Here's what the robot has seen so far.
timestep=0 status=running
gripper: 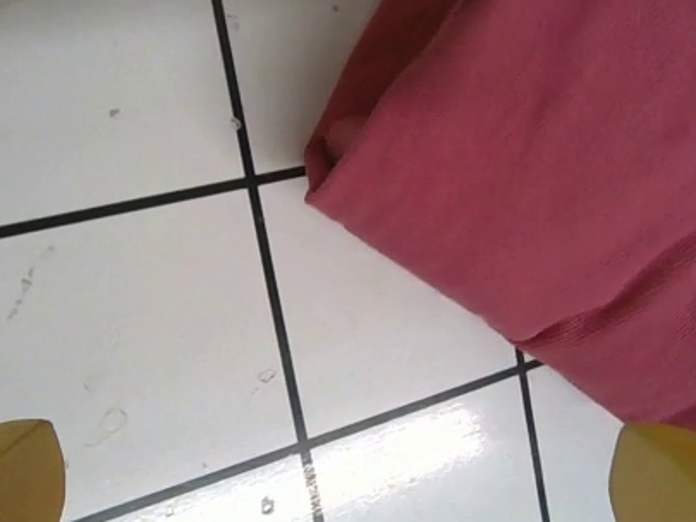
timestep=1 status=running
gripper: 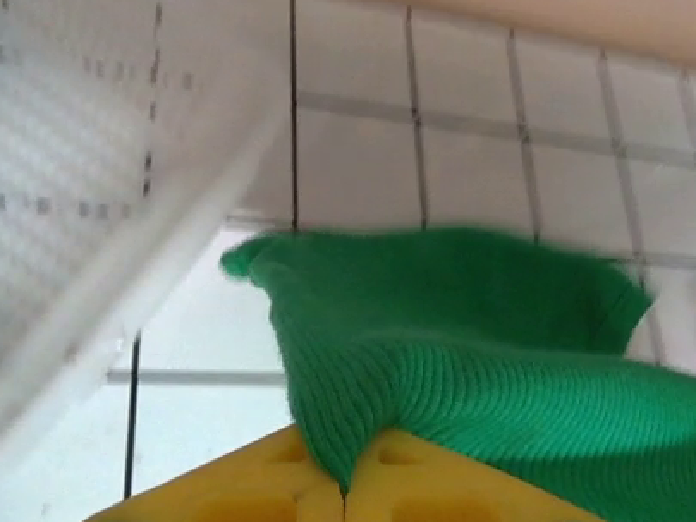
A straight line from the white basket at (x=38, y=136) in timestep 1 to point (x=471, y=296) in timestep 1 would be 298 millimetres long.
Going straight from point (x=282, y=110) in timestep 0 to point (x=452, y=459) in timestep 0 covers 156 millimetres.
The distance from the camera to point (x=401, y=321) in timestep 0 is 269 millimetres.
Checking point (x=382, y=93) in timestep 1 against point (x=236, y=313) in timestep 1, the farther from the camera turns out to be point (x=382, y=93) in timestep 1.
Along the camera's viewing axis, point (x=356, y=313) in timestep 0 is 261 millimetres out.
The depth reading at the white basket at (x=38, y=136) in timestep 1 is 406 millimetres.
